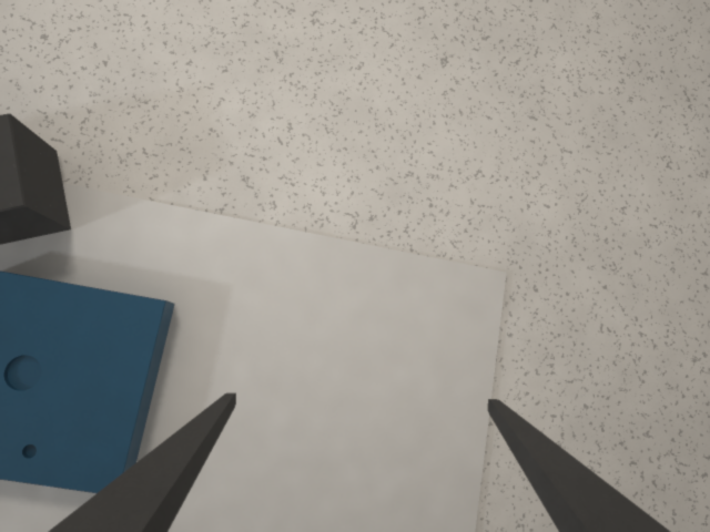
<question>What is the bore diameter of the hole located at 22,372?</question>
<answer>about 0.7 in</answer>
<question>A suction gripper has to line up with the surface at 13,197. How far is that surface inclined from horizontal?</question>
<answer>about 0°</answer>
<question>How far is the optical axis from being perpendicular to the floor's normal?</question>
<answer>about 78°</answer>
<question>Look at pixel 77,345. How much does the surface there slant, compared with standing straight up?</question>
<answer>about 90°</answer>
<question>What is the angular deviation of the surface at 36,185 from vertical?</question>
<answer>about 0°</answer>
